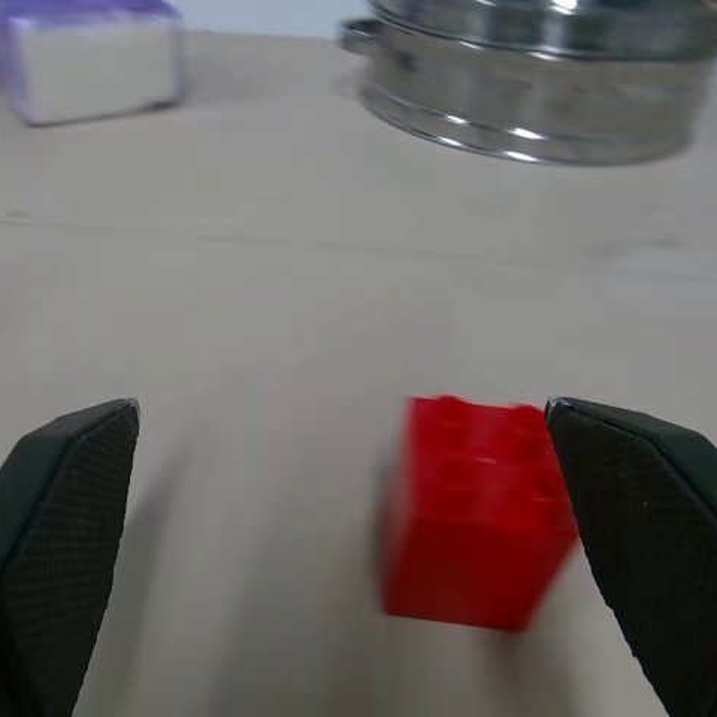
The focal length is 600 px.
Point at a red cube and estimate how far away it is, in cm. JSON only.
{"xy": [472, 507], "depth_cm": 10.0}
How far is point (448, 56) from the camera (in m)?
0.33
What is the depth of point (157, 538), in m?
0.13
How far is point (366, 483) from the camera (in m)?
0.14
